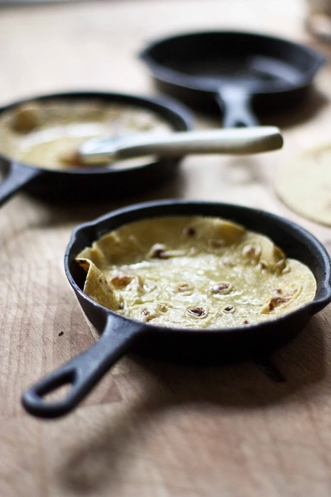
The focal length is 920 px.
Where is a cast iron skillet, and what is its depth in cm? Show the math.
Pixel: (232, 71)
Opposite edges: (147, 65), (311, 77)
Span in the image = √((311 − 147)² + (77 − 65)²) = 164 px
Physical span ≈ 17.3 cm
Distance = focal length × physical span / span in the image = 920 × 17.3 / 164 = 97.0 cm
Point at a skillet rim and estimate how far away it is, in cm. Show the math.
Pixel: (181, 77)
Opposite edges: (138, 56), (324, 60)
Span in the image = √((324 − 138)² + (60 − 56)²) = 186 px
Physical span ≈ 19.0 cm
Distance = focal length × physical span / span in the image = 920 × 19.0 / 186 = 94.0 cm
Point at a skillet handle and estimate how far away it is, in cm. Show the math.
Pixel: (80, 372)
Opposite edges: (32, 414), (136, 324)
Span in the image = √((136 − 32)² + (414 − 324)²) = 138 px
Physical span ≈ 7.0 cm
Distance = focal length × physical span / span in the image = 920 × 7.0 / 138 = 46.7 cm
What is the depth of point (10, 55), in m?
1.063
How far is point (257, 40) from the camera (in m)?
1.014
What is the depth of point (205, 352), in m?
0.511
